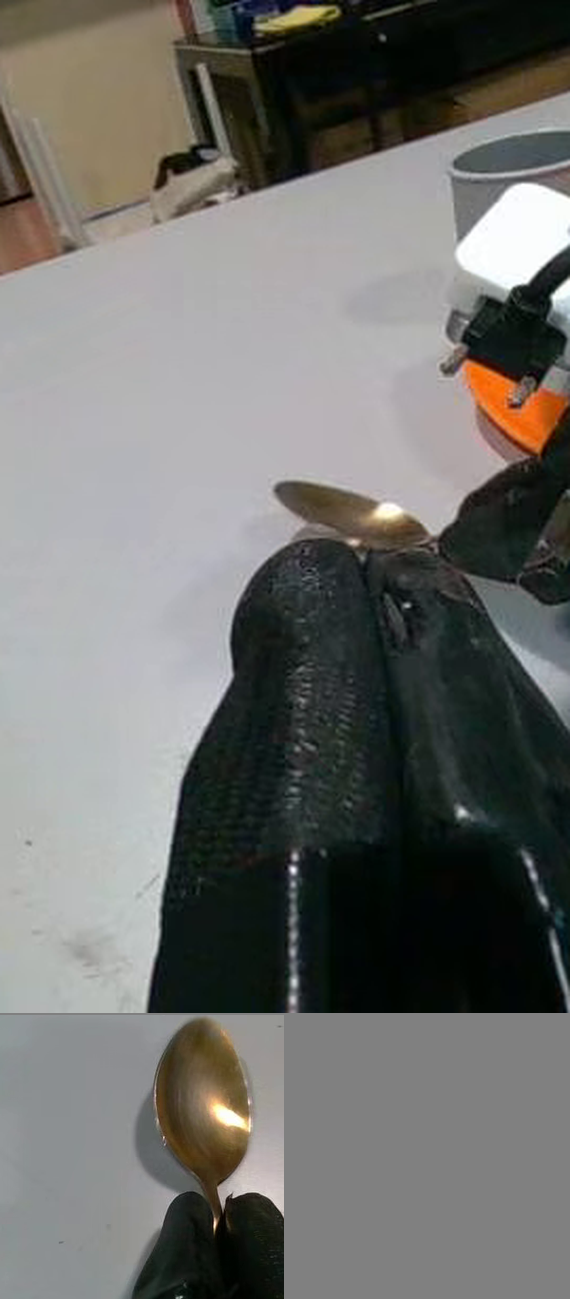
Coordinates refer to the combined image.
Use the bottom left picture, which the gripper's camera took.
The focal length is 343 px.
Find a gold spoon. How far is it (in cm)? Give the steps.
Location: (203, 1095)
Edge pixels: (156, 1121), (251, 1116)
Size in the image = √((251 - 156)² + (1121 - 1116)²) = 95 px
Physical size ≈ 3.0 cm
Depth = focal length × physical size / size in the image = 343 × 3.0 / 95 = 10.8 cm
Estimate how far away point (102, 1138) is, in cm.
11.9
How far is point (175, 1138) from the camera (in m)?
0.105
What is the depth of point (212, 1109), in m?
0.108
